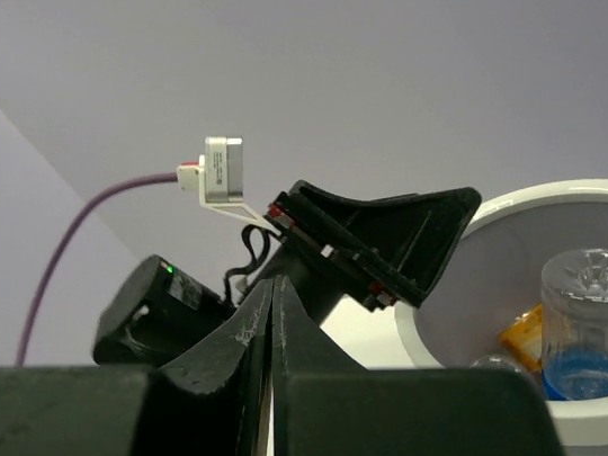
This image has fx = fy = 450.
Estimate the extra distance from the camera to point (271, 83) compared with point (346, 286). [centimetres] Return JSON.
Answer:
{"answer_cm": 43.0}
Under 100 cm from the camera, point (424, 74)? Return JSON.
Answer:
{"answer": true}
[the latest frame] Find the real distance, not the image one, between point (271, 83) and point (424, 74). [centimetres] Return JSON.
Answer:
{"answer_cm": 23.1}
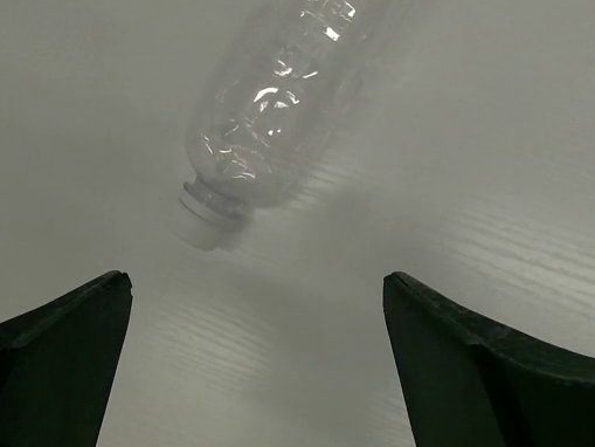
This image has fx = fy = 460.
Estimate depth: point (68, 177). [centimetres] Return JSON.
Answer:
{"answer_cm": 26.9}
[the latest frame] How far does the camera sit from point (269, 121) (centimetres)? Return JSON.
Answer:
{"answer_cm": 25.6}
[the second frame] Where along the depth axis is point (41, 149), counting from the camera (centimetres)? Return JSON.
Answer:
{"answer_cm": 27.0}
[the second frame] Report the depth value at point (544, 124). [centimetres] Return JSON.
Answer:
{"answer_cm": 25.4}
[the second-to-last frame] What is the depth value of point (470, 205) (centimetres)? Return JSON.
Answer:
{"answer_cm": 26.9}
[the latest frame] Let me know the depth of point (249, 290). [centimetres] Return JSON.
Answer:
{"answer_cm": 26.3}
